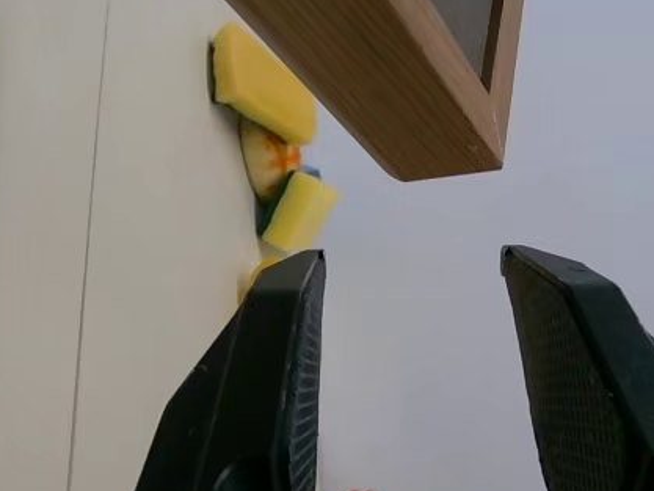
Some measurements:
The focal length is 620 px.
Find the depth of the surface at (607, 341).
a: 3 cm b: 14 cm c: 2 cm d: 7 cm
d
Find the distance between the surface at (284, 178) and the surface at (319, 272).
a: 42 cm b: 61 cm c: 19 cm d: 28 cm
a
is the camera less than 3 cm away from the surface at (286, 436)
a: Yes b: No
b
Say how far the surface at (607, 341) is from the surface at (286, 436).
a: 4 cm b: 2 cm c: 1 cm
a
